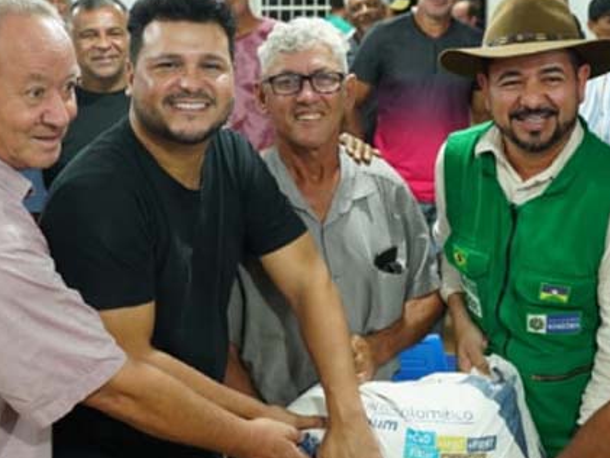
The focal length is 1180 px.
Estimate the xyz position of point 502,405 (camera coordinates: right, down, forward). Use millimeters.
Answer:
(337, 301, 1999)

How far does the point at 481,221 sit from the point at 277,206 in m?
0.37

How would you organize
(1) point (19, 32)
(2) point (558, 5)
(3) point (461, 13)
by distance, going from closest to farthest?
(1) point (19, 32), (2) point (558, 5), (3) point (461, 13)

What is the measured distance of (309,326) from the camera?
6.88 feet

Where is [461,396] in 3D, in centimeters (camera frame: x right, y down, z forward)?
(27, 29, 200)

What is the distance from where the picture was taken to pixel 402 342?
2349 millimetres

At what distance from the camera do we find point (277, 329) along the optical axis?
88.7 inches

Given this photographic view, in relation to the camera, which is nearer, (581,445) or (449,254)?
(581,445)

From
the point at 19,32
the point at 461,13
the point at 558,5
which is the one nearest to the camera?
the point at 19,32

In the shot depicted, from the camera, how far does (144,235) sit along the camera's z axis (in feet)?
6.21

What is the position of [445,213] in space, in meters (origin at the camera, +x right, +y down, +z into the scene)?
(0.27, -0.03, 2.27)

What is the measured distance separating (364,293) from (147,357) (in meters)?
0.53

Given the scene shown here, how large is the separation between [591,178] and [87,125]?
5.93ft

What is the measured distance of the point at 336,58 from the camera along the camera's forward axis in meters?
2.23

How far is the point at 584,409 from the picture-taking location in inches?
79.9

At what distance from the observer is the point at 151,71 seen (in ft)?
6.39

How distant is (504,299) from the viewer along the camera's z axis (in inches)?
82.0

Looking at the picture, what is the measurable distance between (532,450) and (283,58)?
849mm

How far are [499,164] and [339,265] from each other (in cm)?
38

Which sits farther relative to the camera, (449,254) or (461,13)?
(461,13)

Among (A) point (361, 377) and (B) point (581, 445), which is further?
(A) point (361, 377)

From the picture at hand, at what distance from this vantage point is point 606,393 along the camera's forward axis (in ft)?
6.54

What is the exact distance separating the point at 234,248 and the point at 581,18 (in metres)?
9.42
